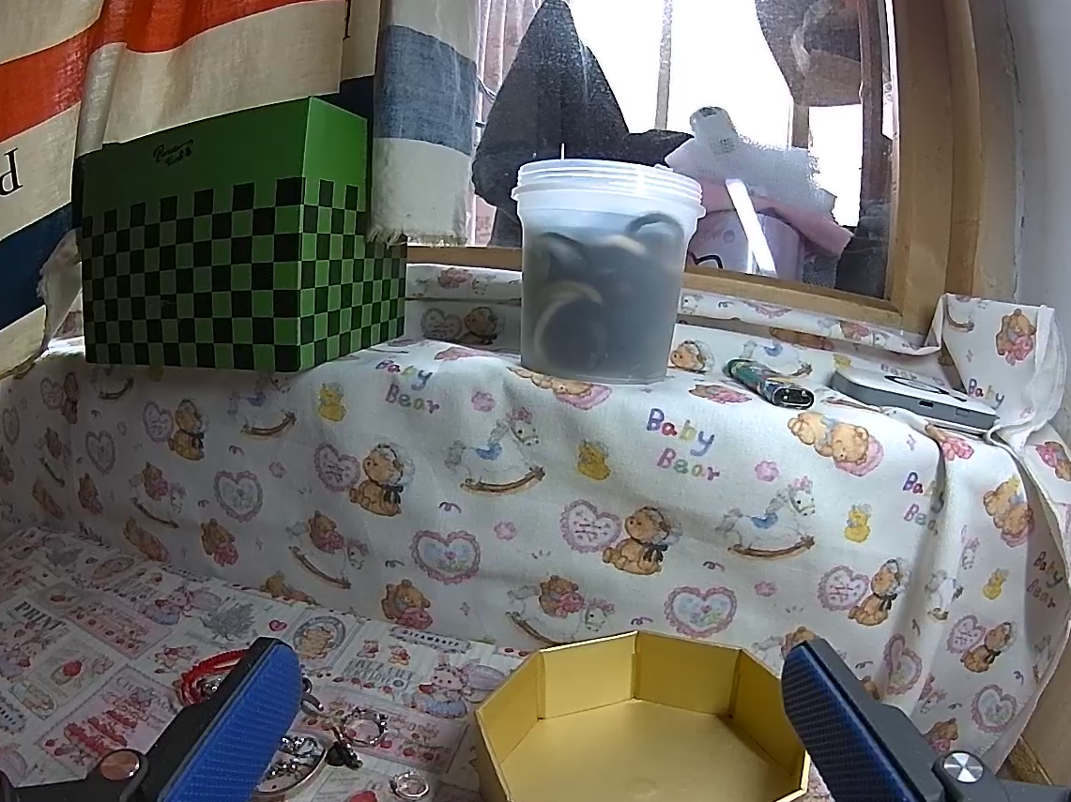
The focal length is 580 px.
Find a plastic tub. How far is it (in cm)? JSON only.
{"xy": [608, 231], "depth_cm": 24.2}
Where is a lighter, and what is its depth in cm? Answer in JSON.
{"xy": [775, 387], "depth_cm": 25.9}
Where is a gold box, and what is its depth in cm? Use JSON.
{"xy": [645, 768], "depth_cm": 21.0}
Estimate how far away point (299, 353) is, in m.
0.248
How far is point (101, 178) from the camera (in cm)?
22.4
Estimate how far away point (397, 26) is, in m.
0.223
